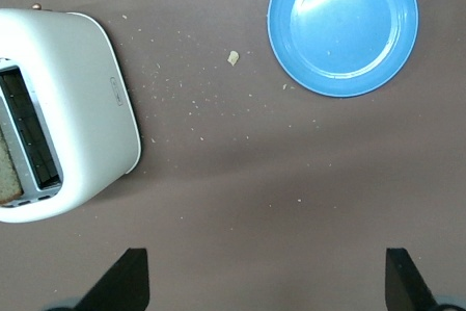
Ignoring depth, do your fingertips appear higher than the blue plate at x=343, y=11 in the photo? No.
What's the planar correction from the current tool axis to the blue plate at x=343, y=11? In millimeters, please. 75 mm to the right, 152 mm up.
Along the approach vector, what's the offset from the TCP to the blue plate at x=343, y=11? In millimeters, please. 389 mm.
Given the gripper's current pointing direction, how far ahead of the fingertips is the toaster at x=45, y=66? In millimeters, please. 244 mm.
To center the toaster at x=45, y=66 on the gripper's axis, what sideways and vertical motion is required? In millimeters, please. 240 mm to the left, 79 mm up.
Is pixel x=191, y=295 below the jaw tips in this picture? Yes.
